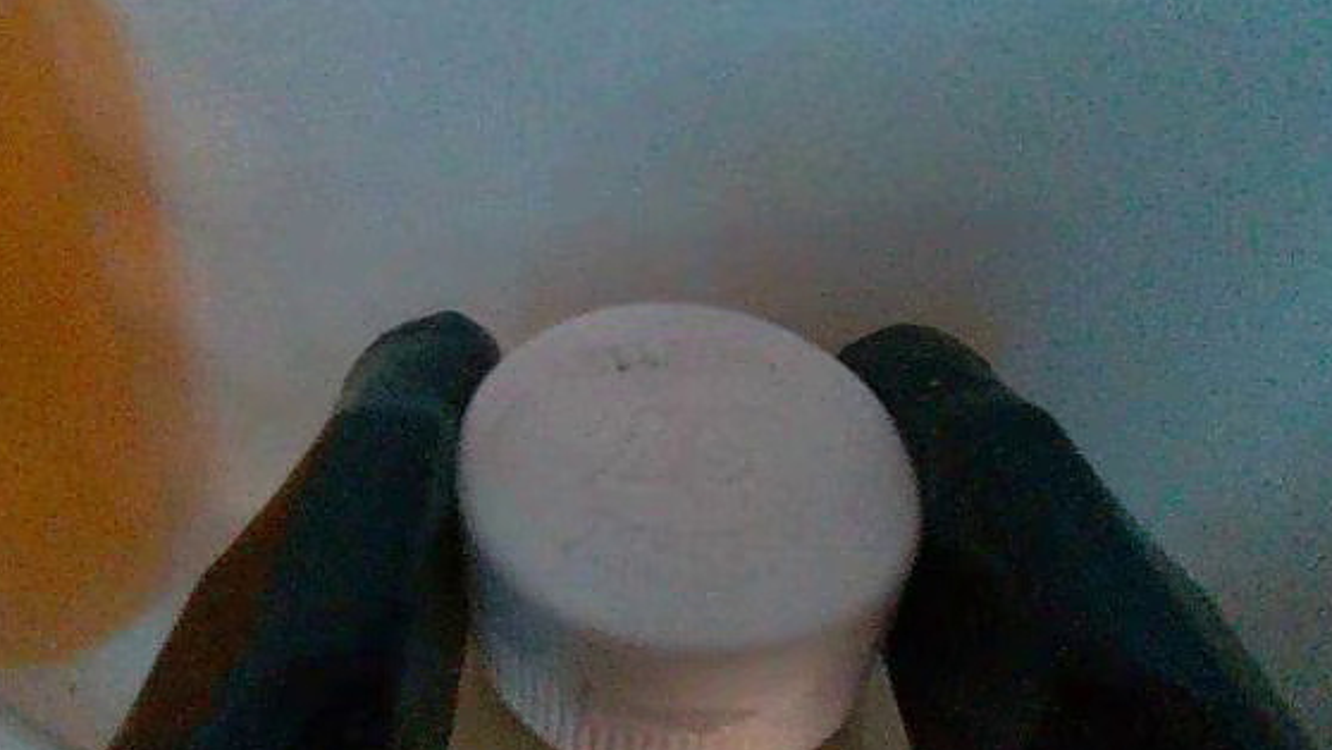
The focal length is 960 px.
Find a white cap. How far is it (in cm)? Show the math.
Pixel: (674, 471)
Edges: (471, 546), (915, 546)
Size in the image = 915 − 471 = 444 px
Actual size ≈ 3.2 cm
Distance from the camera = focal length × actual size / size in the image = 960 × 3.2 / 444 = 6.9 cm
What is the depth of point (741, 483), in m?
0.071
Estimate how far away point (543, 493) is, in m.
0.071
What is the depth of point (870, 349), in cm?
8.9
